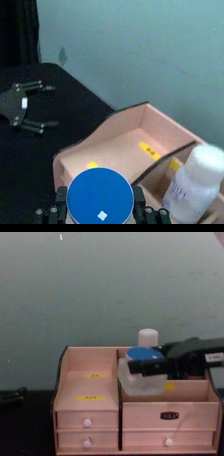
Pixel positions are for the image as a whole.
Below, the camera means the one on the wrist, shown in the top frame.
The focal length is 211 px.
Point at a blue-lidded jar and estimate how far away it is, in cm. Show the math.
Location: (100, 199)
Endpoints: (67, 199), (133, 199)
Size in pixels = 133 − 67 = 66 px
Actual size ≈ 4.7 cm
Depth = focal length × actual size / size in pixels = 211 × 4.7 / 66 = 15.0 cm
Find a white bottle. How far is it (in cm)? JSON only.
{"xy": [195, 184], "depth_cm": 20.7}
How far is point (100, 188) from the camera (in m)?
0.151
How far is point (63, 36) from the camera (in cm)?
74.1
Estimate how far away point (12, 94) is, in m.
0.359
